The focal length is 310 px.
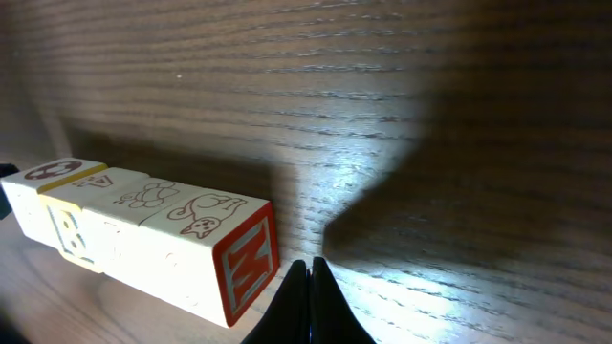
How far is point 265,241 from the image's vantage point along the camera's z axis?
0.10 metres

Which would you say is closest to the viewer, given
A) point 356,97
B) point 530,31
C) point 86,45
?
point 530,31

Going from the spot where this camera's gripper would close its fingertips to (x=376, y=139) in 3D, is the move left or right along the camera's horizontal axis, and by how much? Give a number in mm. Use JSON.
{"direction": "right", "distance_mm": 19}

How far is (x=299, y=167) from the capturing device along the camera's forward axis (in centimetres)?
9.4

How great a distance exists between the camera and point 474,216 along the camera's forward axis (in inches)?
2.99

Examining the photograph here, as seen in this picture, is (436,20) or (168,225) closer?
(436,20)

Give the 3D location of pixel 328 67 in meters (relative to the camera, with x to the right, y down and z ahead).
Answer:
(0.007, -0.027, 0.080)

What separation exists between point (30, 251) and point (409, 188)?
0.953 ft

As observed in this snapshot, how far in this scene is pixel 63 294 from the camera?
0.782 ft

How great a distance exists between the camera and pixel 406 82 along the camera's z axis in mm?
72

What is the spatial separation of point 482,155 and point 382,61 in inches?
1.24

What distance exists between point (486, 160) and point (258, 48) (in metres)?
0.07

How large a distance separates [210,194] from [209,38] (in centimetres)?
5.2

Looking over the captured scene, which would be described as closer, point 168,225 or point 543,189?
point 543,189

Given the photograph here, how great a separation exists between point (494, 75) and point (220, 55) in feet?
0.24

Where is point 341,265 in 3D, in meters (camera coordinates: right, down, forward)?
(0.013, 0.031, 0.101)

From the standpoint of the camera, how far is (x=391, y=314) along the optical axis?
3.86 inches

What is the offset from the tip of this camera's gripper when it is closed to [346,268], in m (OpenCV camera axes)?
(0.014, -0.003, 0.005)

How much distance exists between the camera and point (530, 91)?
62mm

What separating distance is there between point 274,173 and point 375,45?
4.8 centimetres

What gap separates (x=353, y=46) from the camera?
2.95 inches

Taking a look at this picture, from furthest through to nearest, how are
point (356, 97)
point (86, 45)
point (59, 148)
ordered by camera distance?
point (59, 148)
point (86, 45)
point (356, 97)

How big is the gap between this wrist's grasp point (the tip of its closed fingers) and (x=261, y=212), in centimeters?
2.6

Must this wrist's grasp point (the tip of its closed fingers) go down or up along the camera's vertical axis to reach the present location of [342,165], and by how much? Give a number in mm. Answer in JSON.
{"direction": "up", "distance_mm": 36}

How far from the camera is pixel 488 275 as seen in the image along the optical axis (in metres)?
0.08

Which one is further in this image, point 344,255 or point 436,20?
point 344,255

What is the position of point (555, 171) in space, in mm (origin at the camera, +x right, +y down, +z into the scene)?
(53, 0, 65)
